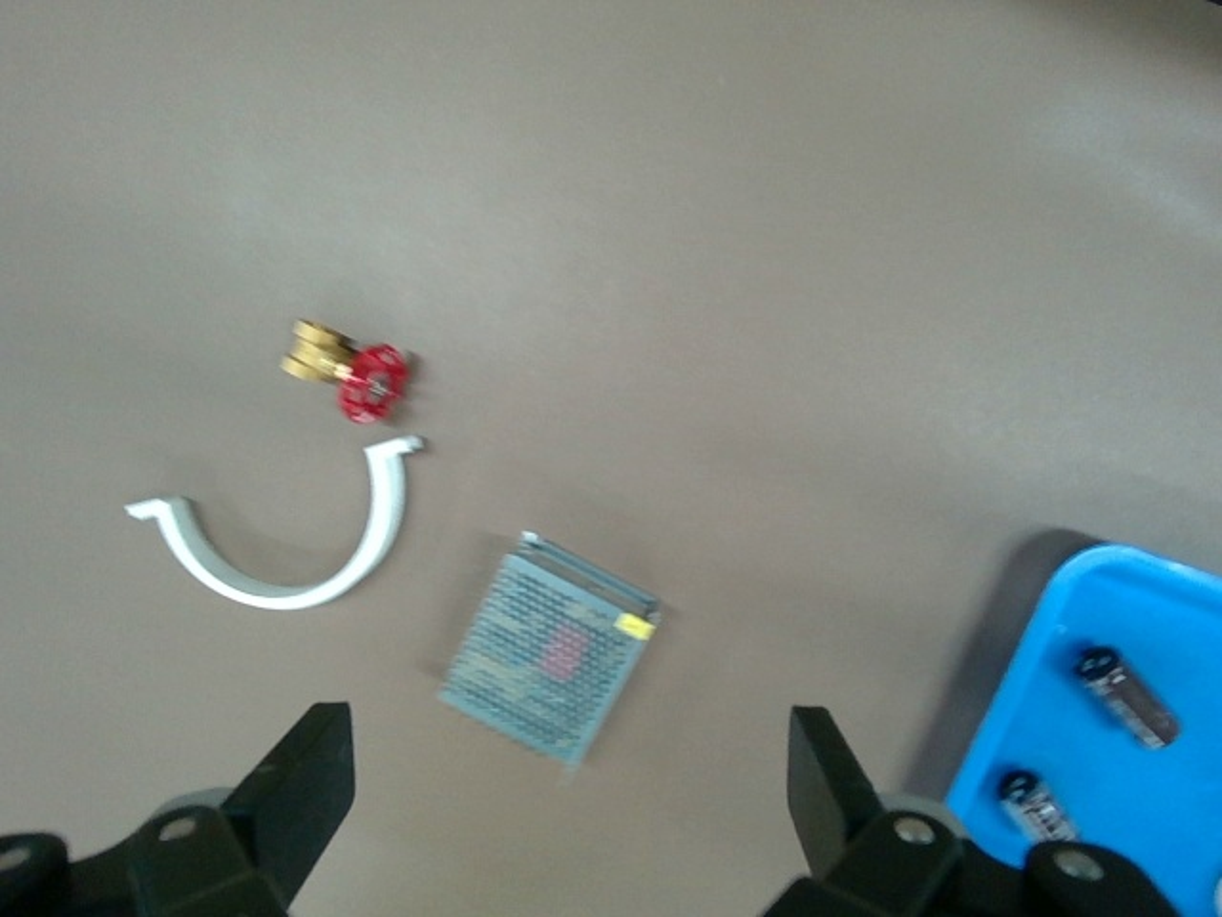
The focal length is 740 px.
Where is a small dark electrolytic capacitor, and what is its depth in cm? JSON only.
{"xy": [1114, 682], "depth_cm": 45.0}
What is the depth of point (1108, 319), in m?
0.444
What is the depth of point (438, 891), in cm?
53.6
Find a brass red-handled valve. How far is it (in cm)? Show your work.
Pixel: (371, 377)
Edges: (287, 355), (403, 393)
Span in pixels = sqrt((403 - 287)^2 + (393 - 355)^2) = 122 px
Actual span ≈ 7.6 cm
Depth = focal length * actual span / span in pixels = 740 * 7.6 / 122 = 46.1 cm
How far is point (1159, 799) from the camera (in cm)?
48.2
